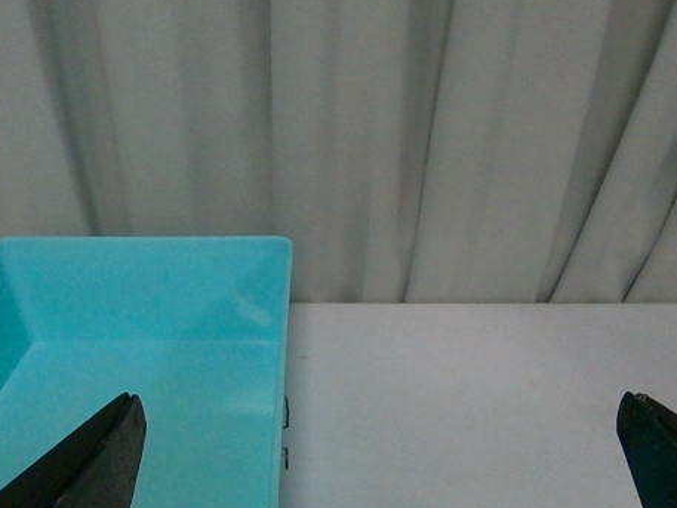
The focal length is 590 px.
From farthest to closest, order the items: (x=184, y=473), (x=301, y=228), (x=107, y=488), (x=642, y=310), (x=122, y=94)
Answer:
(x=642, y=310) → (x=301, y=228) → (x=122, y=94) → (x=184, y=473) → (x=107, y=488)

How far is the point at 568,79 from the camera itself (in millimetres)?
462

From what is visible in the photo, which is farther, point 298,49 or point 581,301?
point 581,301

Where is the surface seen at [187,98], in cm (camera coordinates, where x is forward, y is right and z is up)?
(45.6, -11.7, 12.0)

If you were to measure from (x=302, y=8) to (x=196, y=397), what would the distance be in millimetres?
301

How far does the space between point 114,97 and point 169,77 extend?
46 millimetres

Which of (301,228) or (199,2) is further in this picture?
(301,228)

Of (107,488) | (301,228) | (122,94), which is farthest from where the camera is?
(301,228)

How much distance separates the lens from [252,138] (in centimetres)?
48.0

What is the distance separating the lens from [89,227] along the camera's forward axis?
50.8 centimetres

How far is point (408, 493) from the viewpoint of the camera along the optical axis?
0.389 meters

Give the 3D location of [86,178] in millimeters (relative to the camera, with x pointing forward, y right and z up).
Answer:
(492, -212, 63)

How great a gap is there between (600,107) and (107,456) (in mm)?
502

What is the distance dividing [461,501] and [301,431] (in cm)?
12.2

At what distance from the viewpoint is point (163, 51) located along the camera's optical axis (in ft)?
1.428

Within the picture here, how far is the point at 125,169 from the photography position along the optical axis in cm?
48.2

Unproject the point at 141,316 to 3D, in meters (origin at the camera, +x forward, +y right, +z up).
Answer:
(0.501, -0.169, -0.054)

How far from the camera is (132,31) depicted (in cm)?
42.6

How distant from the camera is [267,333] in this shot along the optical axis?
0.520m

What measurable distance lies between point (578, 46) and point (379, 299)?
0.906 ft

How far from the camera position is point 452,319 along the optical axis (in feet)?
1.868

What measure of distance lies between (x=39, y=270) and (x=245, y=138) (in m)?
0.199

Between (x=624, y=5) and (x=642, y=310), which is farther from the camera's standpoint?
(x=642, y=310)
